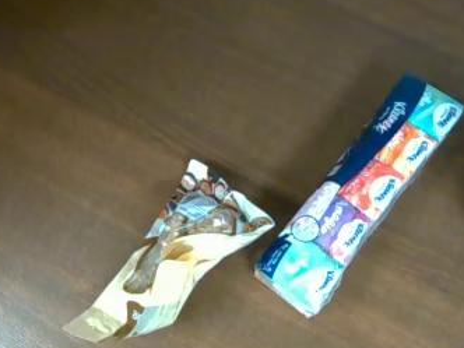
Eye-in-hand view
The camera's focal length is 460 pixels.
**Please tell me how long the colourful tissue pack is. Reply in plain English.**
Around 26.5 centimeters, longest side.

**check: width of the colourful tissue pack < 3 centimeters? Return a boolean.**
False

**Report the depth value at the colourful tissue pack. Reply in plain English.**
The camera is 41.9 centimeters from the colourful tissue pack.

